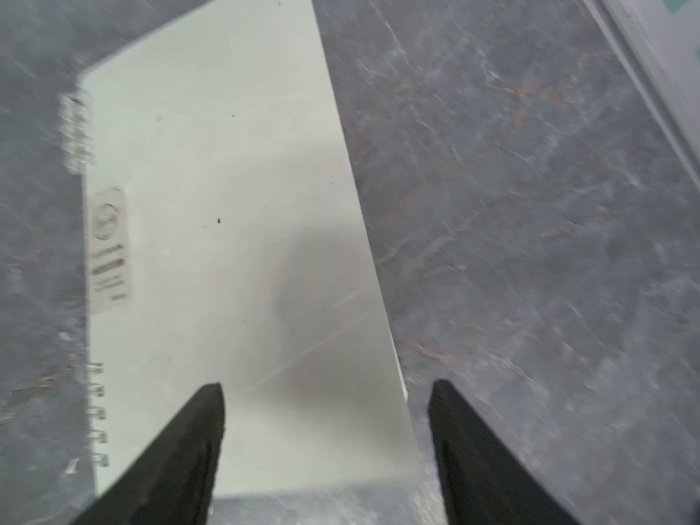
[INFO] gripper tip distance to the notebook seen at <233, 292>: 85 mm
